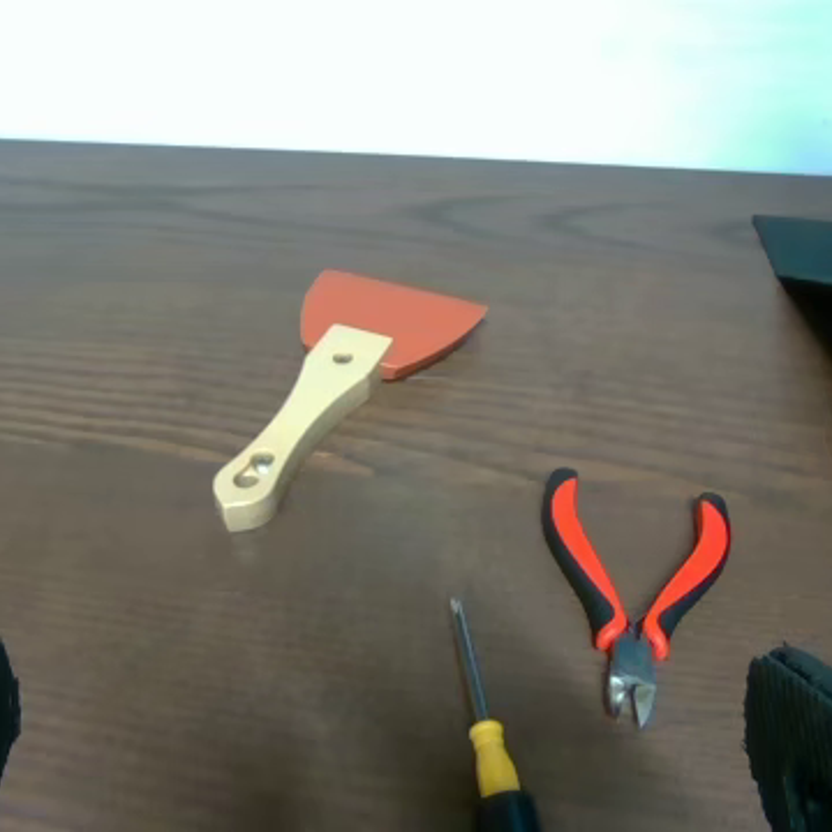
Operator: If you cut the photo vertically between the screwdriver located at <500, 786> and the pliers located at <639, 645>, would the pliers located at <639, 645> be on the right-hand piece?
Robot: Yes
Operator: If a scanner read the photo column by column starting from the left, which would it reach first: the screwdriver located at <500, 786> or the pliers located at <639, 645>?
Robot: The screwdriver
